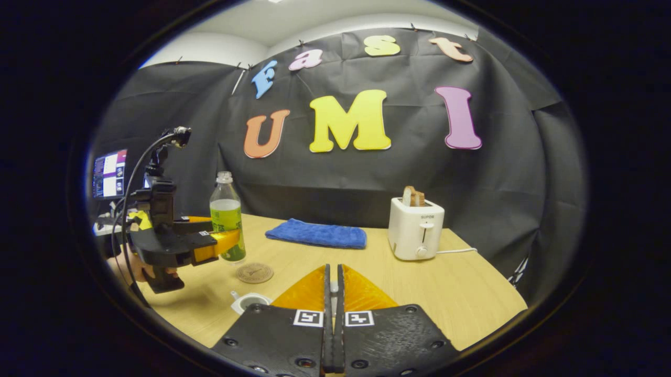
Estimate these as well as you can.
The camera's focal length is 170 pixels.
Query: What's the camera-distance offset of the point at (246,99) beyond the point at (363,114)?
A) 393 mm B) 609 mm C) 254 mm D) 164 mm
Result: C
Query: What's the range from the camera to the point at (385,245)?
A) 517 mm B) 762 mm
Result: A
Query: Can you measure the point at (455,214) to the point at (363,114)?
A) 597 mm B) 194 mm C) 340 mm
Result: A
Query: How far does the camera sit from the point at (257,227)?
A) 1374 mm B) 656 mm C) 313 mm D) 2878 mm
Result: B
